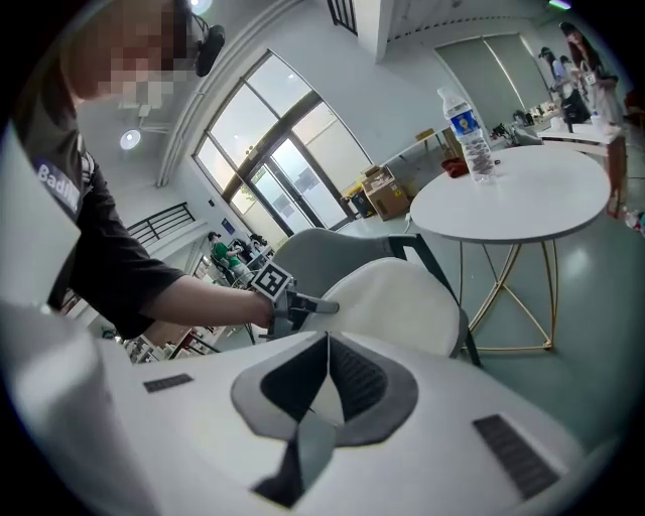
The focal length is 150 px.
Query: camera to the spot at (243, 202) distance pls
Result: Somewhere near 3.47 metres.
Query: The spot at (271, 162) — depth?
Result: Its depth is about 2.90 metres.
Query: Quick one: depth of the spot at (249, 178)?
Result: Estimated at 3.14 metres.
Query: how far the spot at (209, 138) from the spot at (249, 178)
Result: About 1.66 metres, straight-line.
Query: What is the direct line distance between the spot at (317, 270) and the spot at (243, 202)?
Result: They're about 3.87 metres apart.
